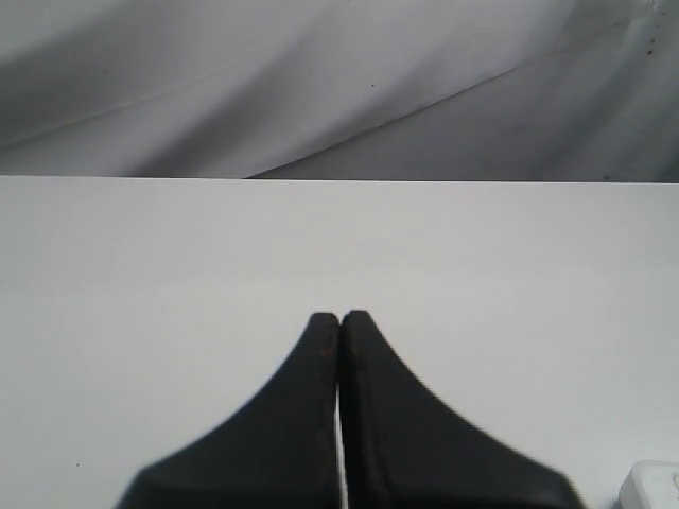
- camera depth of the surface at [598, 218]: 25.0 inches
- the surface at [303, 305] rearward offset from the surface at [555, 405]: 3.6 inches
- the surface at [624, 47] camera depth: 37.8 inches
- the surface at [275, 290] distance from lens: 18.8 inches
- farther one between the surface at [561, 411] and the surface at [234, 319]: The surface at [234, 319]
- straight-line distance the surface at [275, 290] to the surface at [561, 411]: 9.9 inches
